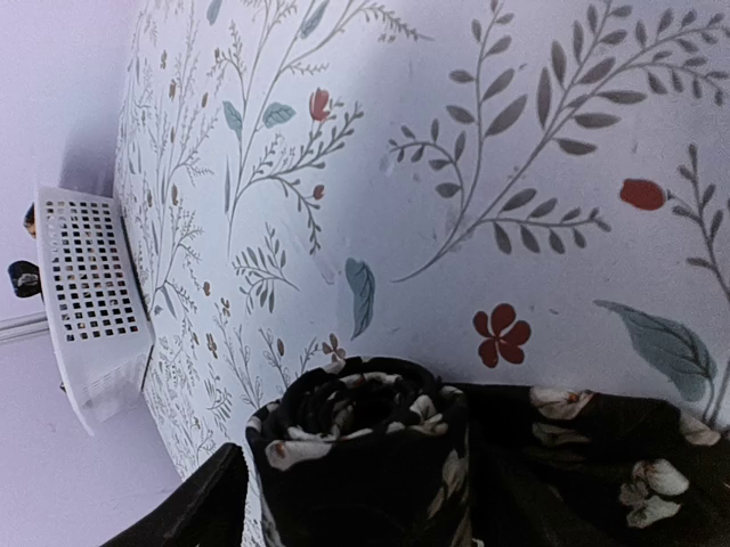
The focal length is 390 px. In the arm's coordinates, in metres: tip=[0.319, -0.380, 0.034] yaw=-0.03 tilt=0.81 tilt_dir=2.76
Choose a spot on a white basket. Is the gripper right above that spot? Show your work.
White basket: pixel (99, 325)
Going straight down, the gripper lands at: (428, 421)
Offset right in the picture ≈ -0.328 m
Offset up in the picture ≈ -0.044 m, ignoring height (the point only appears above the landing spot because of the viewpoint)
Picture right, in the arm's axes = (cos(yaw), sin(yaw)) = (cos(-0.03), sin(-0.03)) = (1.000, -0.030)
Picture up, in the arm's axes = (-sin(yaw), cos(yaw)) = (0.030, 1.000)
Move = offset right · picture right + offset up · picture up = -0.328 · (1.000, -0.030) + (-0.044) · (0.030, 1.000) = (-0.329, -0.034) m
Target = tip + move = (0.319, -0.380) + (-0.329, -0.034) = (-0.010, -0.414) m
Length of the move = √((-0.329)² + (-0.034)²) = 0.331 m
Lined up (within 0.02 m)? 0.331 ≥ 0.02, so no
